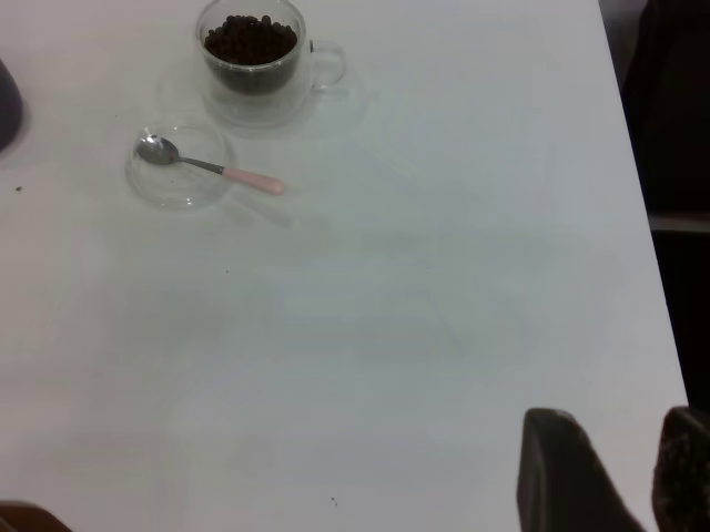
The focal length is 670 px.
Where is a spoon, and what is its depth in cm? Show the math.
Location: (153, 149)
Opposite edges: (138, 145), (284, 187)
Span in pixels = sqrt((284 - 138)^2 + (187 - 145)^2) = 152 px
Physical span ≈ 12.6 cm
Depth = focal length * physical span / span in pixels = 670 * 12.6 / 152 = 55.5 cm
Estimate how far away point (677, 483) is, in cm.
12.1
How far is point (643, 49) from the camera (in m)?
0.725
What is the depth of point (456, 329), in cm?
50.0
